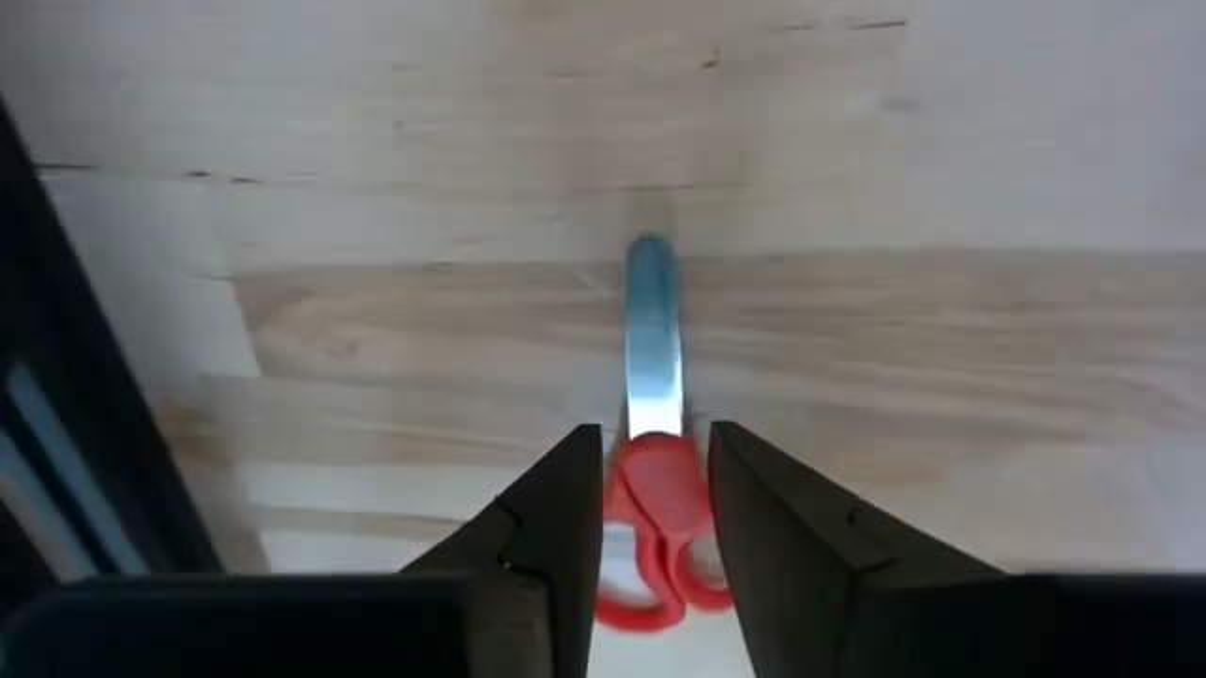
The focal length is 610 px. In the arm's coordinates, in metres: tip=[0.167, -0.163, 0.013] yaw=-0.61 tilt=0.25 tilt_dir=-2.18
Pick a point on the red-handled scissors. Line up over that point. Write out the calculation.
Red-handled scissors: pixel (649, 509)
Going straight down, the gripper lands at: (656, 392)
Gap right in the picture ≈ -0.002 m
Gap up in the picture ≈ -0.027 m
Picture right, in the arm's axes = (cos(yaw), sin(yaw)) = (cos(-0.61), sin(-0.61)) = (0.820, -0.573)
Picture up, in the arm's axes = (-sin(yaw), cos(yaw)) = (0.573, 0.820)
Move = gap right × picture right + gap up × picture up = -0.002 × (0.820, -0.573) + (-0.027) × (0.573, 0.820) = (-0.017, -0.021) m
New position = tip + move = (0.167, -0.163) + (-0.017, -0.021) = (0.150, -0.184) m
Distance to move = √((-0.017)² + (-0.021)²) = 0.027 m
Lined up already (within 0.02 m)? 0.027 ≥ 0.02, so no
